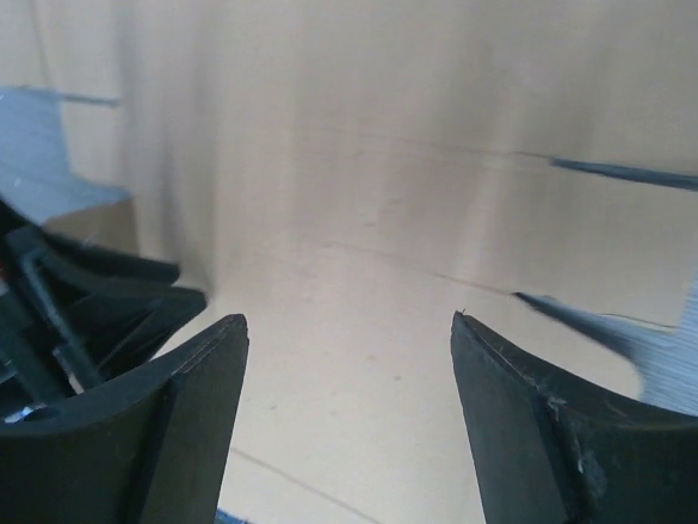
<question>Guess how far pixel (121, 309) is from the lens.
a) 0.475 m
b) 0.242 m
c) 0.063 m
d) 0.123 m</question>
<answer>b</answer>
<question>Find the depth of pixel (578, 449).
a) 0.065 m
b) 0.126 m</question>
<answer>a</answer>
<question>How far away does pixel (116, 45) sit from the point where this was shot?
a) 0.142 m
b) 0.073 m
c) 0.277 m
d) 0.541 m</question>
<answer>c</answer>
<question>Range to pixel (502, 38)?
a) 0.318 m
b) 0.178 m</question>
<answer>b</answer>
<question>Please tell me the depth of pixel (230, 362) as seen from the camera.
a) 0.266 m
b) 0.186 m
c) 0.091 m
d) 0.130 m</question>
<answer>d</answer>
